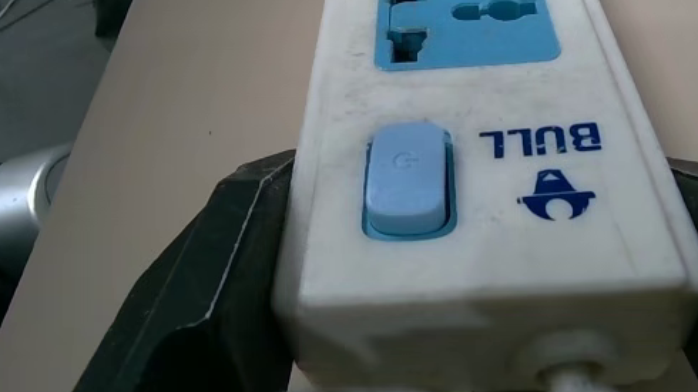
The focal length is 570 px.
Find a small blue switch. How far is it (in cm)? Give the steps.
Location: (403, 181)
Opposite edges: (408, 123), (408, 238)
Apparent size = 238 - 123 = 115 px
Real size ≈ 1.6 cm
Depth = focal length * real size / apparent size = 570 * 1.6 / 115 = 7.9 cm
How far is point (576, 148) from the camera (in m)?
0.079
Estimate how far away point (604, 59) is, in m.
0.094
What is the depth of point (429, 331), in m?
0.070
